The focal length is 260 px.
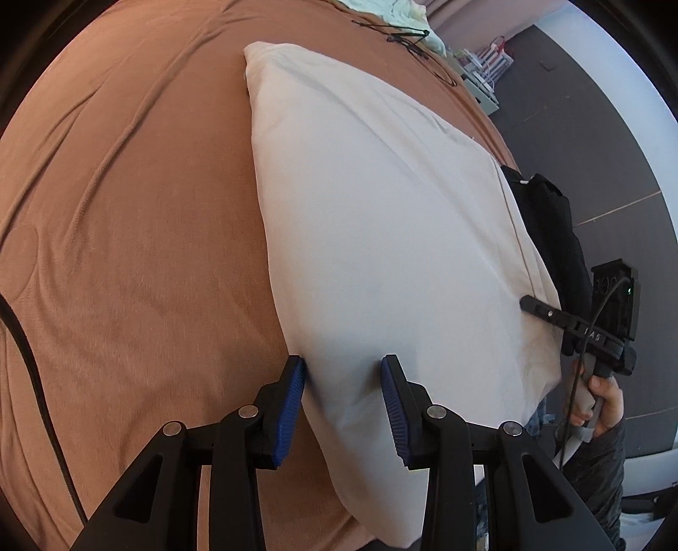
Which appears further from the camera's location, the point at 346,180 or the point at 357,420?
the point at 346,180

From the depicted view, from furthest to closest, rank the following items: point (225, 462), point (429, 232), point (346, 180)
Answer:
point (429, 232), point (346, 180), point (225, 462)

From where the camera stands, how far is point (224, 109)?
15.5cm

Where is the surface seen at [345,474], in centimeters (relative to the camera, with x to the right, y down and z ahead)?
(0.3, 10.1, 11.9)

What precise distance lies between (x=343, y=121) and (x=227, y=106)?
0.315 ft

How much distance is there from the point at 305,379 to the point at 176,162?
0.15 metres

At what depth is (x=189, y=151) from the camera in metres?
0.14

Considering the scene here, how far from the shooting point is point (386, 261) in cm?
15.2

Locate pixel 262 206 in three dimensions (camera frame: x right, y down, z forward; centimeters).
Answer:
(-4.4, -4.9, 13.8)

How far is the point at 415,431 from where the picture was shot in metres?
0.07

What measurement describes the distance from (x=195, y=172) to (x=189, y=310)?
0.09 meters

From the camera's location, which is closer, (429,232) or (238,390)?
(238,390)

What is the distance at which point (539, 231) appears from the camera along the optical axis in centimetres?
37.4

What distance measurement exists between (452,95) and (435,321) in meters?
0.62

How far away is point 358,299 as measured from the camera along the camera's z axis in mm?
134

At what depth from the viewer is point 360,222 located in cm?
14.7

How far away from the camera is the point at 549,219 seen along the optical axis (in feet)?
1.14

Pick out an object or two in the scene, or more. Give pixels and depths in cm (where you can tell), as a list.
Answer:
- brown bedspread (128, 255): 10.4 cm
- large cream-white garment (382, 212): 15.9 cm
- black garment (546, 219): 35.4 cm
- small rack (488, 80)
